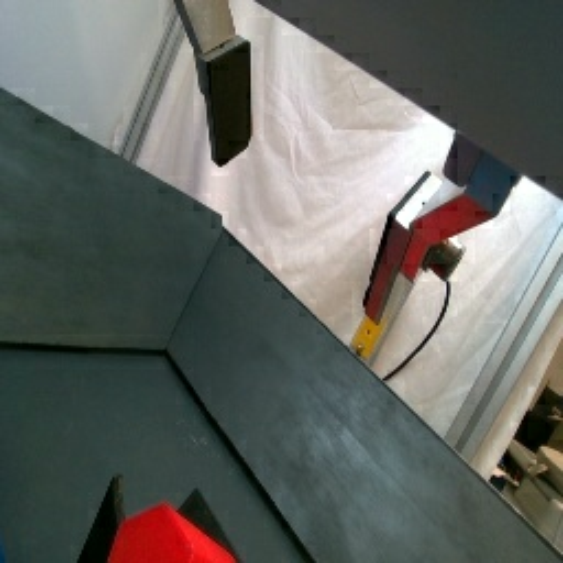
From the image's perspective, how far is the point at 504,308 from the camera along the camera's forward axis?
0.508 meters

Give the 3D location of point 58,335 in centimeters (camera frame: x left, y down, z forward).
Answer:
(24.4, 4.4, 38.5)

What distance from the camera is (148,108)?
93.2cm

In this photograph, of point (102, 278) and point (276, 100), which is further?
point (276, 100)

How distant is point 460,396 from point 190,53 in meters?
0.864

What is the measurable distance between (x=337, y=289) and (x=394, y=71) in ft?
1.868

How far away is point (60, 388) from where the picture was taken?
0.350 metres

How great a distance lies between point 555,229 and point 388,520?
1.285 feet

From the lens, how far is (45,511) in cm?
25.5

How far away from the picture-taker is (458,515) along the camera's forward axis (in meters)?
0.396

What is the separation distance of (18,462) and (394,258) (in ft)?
1.012

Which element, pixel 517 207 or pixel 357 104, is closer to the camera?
pixel 517 207

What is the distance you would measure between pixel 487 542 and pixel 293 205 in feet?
1.653

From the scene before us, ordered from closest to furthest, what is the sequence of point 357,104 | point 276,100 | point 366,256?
point 366,256 → point 357,104 → point 276,100

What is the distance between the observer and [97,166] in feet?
1.479

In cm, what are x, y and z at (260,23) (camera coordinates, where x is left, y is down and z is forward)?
(3.4, -46.1, 80.6)

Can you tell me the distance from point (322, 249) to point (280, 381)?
0.243 meters

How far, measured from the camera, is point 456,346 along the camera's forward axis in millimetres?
537

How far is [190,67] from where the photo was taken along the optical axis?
898mm

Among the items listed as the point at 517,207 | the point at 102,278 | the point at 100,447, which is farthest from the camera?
the point at 517,207

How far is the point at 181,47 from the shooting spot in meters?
0.923

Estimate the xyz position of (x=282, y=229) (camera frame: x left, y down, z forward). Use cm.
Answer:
(-1.6, -8.2, 70.1)

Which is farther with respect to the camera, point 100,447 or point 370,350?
point 370,350
